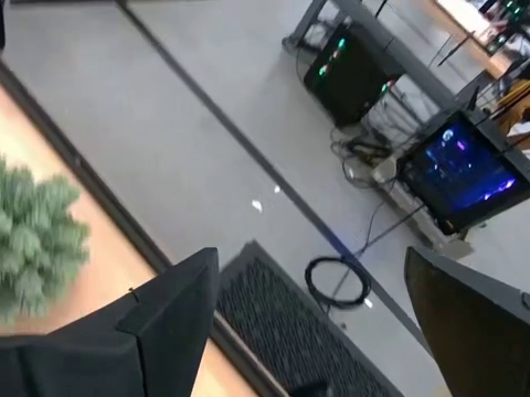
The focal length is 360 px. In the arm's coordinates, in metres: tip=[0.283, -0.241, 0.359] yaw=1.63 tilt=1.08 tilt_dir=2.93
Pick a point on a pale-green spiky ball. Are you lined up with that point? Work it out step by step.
Pale-green spiky ball: at (3, 236)
Where the gripper would land, going straight down: below the picture
Offset right in the picture: about -0.141 m
Offset up in the picture: about 0.100 m
Picture right, in the arm's axes = (cos(yaw), sin(yaw)) = (cos(1.63), sin(1.63)) = (-0.059, 0.998)
Picture up, in the arm's axes = (-sin(yaw), cos(yaw)) = (-0.998, -0.059)
Move = offset right * picture right + offset up * picture up = -0.141 * (-0.059, 0.998) + 0.100 * (-0.998, -0.059) = (-0.091, -0.147) m
New position = tip + move = (0.283, -0.241) + (-0.091, -0.147) = (0.192, -0.388) m
Length of the move = sqrt((-0.091)^2 + (-0.147)^2) = 0.173 m
Lined up (within 0.02 m)? 0.173 >= 0.02, so no
